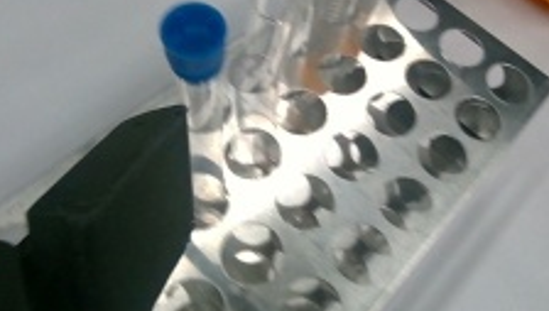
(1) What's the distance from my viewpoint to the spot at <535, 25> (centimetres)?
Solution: 31.2 centimetres
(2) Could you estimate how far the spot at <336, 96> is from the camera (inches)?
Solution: 7.5 inches
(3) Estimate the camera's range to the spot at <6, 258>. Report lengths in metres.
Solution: 0.069 metres
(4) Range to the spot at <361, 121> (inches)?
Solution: 7.3 inches
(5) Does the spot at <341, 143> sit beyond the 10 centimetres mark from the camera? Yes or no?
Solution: Yes
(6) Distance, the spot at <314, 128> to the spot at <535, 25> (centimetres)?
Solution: 20.9 centimetres
